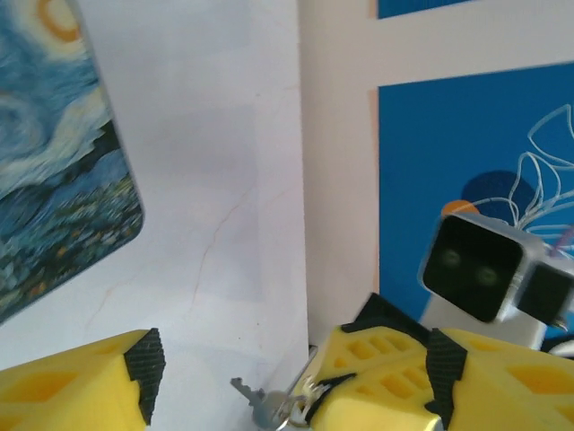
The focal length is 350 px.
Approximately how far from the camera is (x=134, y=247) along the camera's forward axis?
291 mm

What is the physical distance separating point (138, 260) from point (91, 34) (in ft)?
0.58

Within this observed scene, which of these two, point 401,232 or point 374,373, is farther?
point 401,232

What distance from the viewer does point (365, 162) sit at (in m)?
0.64

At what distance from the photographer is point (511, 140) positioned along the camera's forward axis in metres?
0.54

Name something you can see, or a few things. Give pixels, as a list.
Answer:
- key (254, 404)

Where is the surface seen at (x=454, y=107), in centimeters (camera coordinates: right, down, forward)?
(27.2, -17.5, 57.0)

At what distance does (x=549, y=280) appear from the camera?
5.77 inches

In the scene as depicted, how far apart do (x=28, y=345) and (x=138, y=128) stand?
0.18 meters

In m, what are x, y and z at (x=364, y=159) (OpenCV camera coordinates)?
(0.139, -0.100, 0.638)

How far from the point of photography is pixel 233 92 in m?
0.43

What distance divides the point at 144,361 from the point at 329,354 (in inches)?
2.72

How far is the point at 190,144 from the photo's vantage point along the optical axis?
356 mm

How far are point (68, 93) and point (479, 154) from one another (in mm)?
575

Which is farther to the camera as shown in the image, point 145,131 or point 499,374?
point 145,131

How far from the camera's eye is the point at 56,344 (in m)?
0.23

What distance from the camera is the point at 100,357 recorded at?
0.07m

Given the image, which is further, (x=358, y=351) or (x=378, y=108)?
(x=378, y=108)
